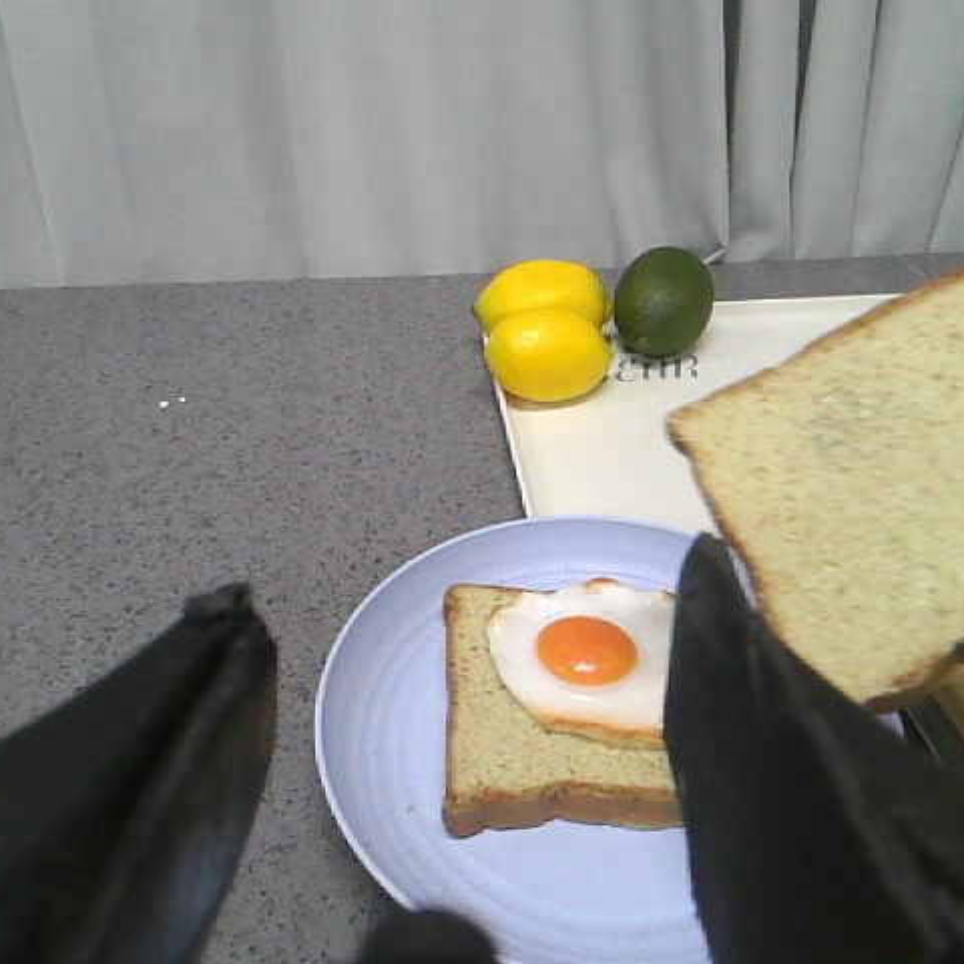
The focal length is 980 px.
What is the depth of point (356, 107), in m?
0.709
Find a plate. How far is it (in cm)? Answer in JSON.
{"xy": [563, 892], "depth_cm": 34.8}
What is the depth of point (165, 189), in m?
0.720
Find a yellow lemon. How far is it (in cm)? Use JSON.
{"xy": [545, 352], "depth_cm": 58.6}
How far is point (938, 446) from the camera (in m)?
0.280
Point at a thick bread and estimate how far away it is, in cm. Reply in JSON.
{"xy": [916, 483], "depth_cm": 27.5}
